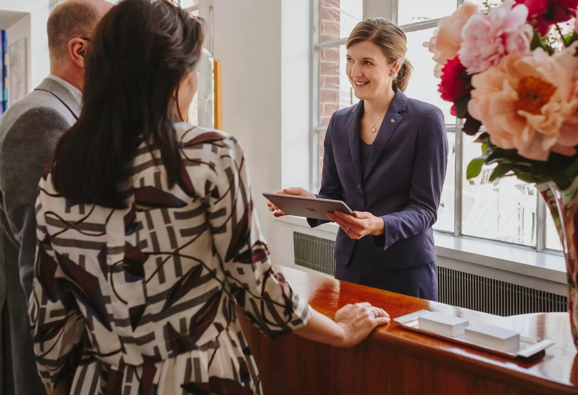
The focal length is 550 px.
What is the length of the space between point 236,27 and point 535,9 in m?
4.01

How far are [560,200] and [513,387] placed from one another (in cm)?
39

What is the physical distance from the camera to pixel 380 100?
2355mm

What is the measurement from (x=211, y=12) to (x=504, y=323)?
15.4ft

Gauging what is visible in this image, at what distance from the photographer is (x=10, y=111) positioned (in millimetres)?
1471

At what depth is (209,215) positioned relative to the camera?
101 centimetres

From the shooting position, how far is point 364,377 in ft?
4.69

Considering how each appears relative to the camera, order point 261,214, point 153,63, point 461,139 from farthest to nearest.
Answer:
point 261,214, point 461,139, point 153,63

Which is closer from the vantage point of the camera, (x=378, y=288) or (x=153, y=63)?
(x=153, y=63)

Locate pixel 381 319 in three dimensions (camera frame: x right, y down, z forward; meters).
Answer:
(0.24, 0.32, 1.43)

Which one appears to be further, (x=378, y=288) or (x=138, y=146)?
(x=378, y=288)

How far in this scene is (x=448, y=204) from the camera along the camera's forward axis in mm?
3459

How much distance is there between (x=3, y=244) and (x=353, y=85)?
1.50m

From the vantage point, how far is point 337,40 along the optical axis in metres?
4.26

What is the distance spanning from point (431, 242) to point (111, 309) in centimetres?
152

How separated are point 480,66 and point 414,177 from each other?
1.20 m

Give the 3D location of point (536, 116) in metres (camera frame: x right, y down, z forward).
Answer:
(0.39, -0.13, 0.88)

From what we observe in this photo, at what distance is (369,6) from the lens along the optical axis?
12.5 feet

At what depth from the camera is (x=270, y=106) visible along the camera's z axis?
174 inches

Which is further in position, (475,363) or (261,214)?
(261,214)

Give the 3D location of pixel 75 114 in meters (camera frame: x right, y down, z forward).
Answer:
(-0.60, -0.23, 1.53)

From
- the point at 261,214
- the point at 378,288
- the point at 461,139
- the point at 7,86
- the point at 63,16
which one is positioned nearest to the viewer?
the point at 63,16

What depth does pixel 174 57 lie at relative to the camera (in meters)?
1.01
